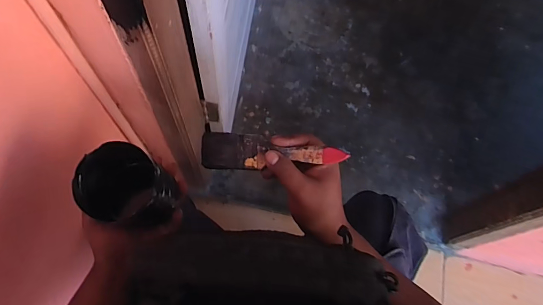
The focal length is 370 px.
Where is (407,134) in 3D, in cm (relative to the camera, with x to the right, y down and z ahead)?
(43.9, -6.0, 120.0)

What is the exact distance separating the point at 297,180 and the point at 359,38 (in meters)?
1.072

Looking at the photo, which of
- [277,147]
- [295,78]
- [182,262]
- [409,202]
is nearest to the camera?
[182,262]

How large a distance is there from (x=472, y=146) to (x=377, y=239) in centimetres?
72.0

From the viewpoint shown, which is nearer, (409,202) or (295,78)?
(409,202)

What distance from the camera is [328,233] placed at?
0.416 m

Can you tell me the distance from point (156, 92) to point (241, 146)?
0.236m

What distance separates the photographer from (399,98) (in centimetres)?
126.5

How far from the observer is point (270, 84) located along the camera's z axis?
4.133 feet

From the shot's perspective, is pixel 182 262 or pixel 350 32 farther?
pixel 350 32

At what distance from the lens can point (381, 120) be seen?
1.219 meters

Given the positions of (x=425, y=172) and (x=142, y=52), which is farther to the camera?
(x=425, y=172)

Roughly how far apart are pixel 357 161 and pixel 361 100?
226 millimetres

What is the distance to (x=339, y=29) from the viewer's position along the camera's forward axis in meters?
1.352

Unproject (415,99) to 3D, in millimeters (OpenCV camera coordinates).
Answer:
(492, -182, 1263)

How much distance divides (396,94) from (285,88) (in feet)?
1.247

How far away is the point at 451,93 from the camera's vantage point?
4.125 ft

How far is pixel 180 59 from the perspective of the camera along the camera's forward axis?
0.615 meters

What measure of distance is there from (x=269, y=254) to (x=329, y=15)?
120.7cm

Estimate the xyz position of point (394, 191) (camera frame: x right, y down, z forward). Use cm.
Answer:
(37.0, 11.6, 111.1)

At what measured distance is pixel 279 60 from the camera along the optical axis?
50.81 inches

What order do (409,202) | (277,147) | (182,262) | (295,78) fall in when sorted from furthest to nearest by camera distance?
(295,78)
(409,202)
(277,147)
(182,262)

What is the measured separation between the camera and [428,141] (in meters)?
1.183
